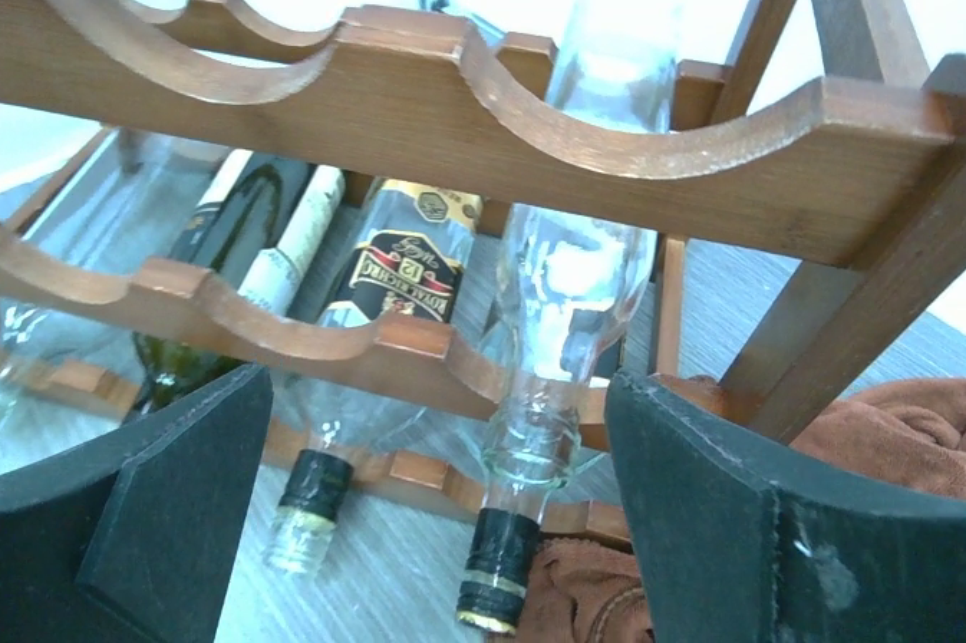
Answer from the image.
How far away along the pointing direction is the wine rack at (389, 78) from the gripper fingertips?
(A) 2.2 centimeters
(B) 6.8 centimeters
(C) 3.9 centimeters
(C) 3.9 centimeters
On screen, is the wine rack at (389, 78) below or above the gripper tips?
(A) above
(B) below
(A) above
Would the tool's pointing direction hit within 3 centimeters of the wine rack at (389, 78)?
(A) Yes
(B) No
(B) No
